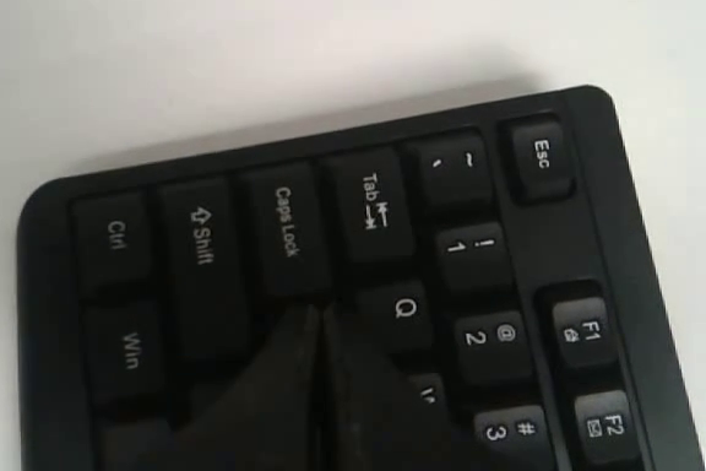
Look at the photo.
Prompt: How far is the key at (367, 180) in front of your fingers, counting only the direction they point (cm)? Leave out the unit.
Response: 2.5

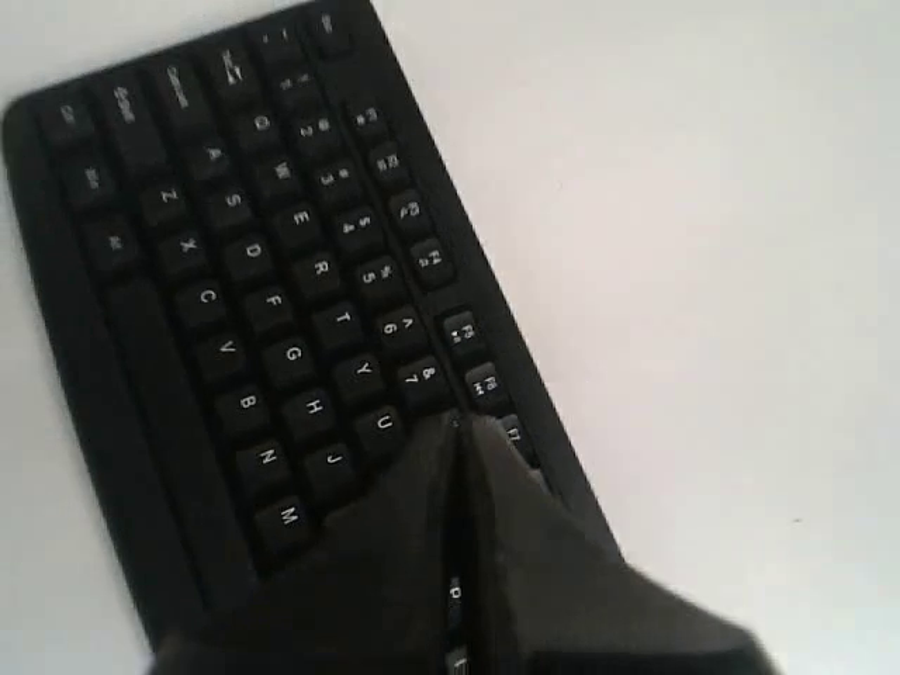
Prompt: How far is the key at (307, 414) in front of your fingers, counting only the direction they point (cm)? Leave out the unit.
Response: 9.7

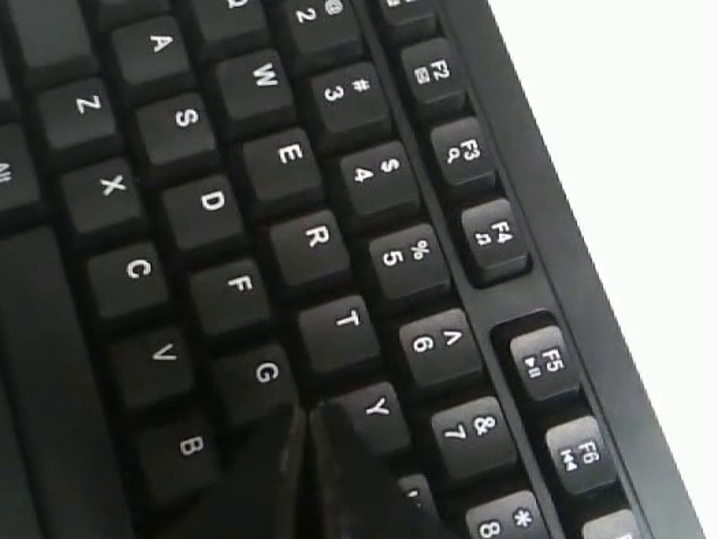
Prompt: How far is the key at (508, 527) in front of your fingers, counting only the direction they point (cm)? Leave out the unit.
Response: 0.6

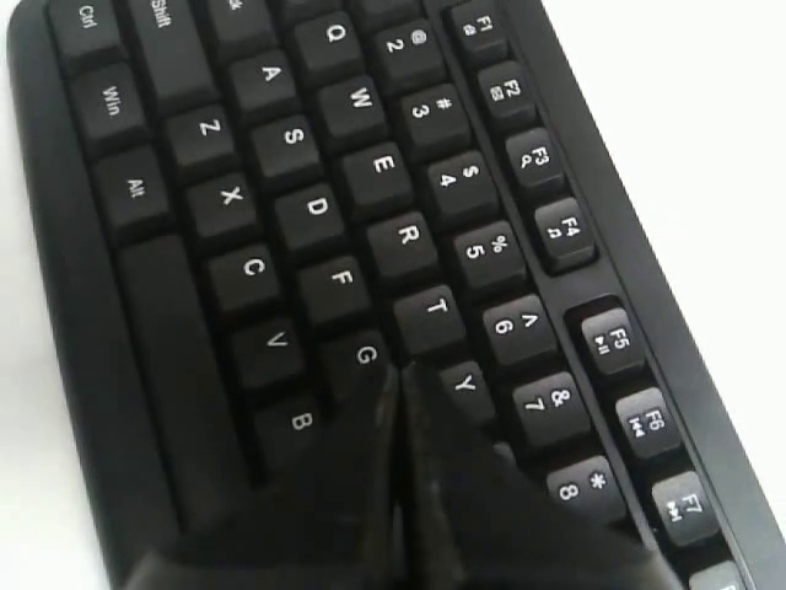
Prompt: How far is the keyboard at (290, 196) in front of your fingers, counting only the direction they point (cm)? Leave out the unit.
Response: 4.4

